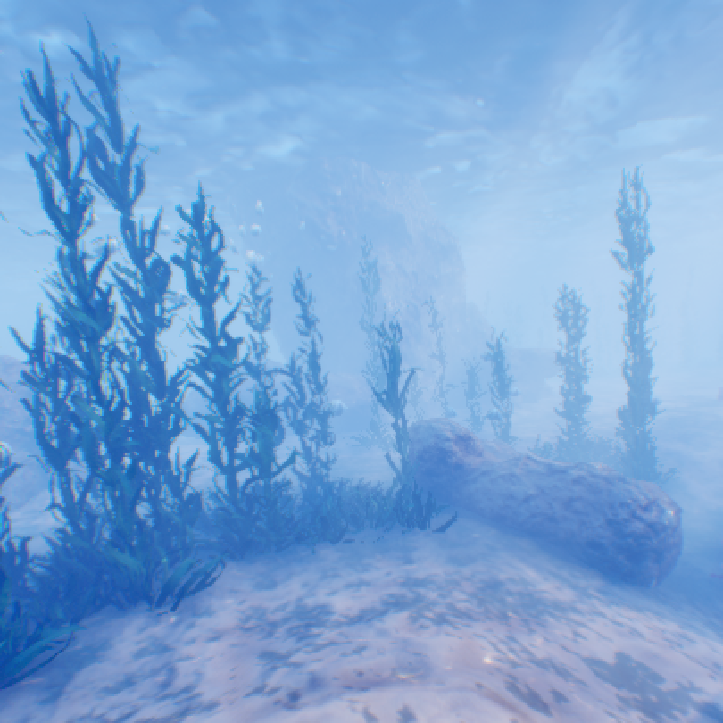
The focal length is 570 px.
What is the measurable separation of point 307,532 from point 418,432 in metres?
4.16

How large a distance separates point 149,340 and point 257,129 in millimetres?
17243

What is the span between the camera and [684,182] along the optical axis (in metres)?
37.5

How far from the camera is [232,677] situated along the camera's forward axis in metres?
5.46

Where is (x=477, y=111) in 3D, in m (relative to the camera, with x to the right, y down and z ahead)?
(4.81, -9.84, 24.20)

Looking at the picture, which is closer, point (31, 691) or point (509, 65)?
point (31, 691)

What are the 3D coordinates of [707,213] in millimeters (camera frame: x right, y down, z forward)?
(29344, -12196, 47923)

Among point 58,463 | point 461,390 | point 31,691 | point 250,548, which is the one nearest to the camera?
point 31,691

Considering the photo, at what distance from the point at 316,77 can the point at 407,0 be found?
488 cm

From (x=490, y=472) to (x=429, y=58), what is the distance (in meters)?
14.2

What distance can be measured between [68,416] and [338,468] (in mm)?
9730

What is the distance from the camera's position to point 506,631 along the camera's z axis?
6.35 m

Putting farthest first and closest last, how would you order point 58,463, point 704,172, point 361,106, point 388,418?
point 704,172
point 388,418
point 361,106
point 58,463

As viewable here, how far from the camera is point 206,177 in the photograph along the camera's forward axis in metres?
30.5

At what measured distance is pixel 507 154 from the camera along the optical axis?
29699 mm

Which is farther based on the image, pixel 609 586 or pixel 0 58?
pixel 0 58

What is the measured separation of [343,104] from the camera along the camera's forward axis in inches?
901

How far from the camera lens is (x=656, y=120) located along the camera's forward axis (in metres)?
26.2

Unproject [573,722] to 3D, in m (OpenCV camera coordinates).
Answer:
(1.89, 3.20, 4.56)

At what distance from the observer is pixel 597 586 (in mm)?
8963

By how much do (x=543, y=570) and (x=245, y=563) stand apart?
5254 mm

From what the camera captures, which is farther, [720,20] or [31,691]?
[720,20]

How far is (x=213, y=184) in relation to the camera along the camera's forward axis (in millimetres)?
31753
